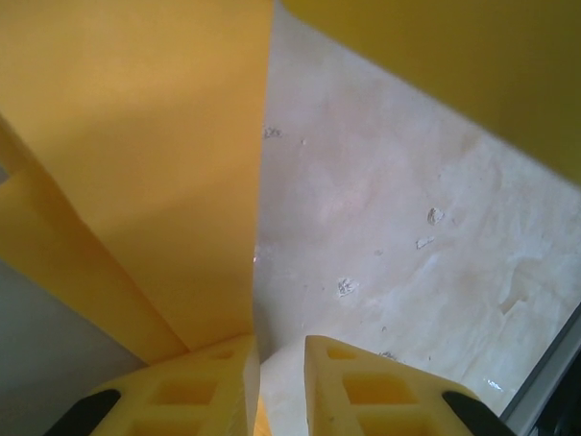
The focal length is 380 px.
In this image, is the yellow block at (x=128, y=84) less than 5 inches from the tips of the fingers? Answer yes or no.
Yes
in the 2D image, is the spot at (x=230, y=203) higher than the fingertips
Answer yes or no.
Yes
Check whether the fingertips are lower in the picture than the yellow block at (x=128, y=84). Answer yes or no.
Yes
